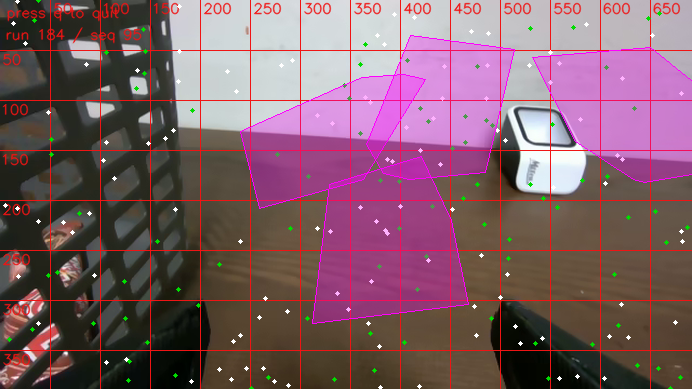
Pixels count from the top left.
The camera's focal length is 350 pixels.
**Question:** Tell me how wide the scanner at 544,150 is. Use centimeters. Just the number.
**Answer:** 11.9

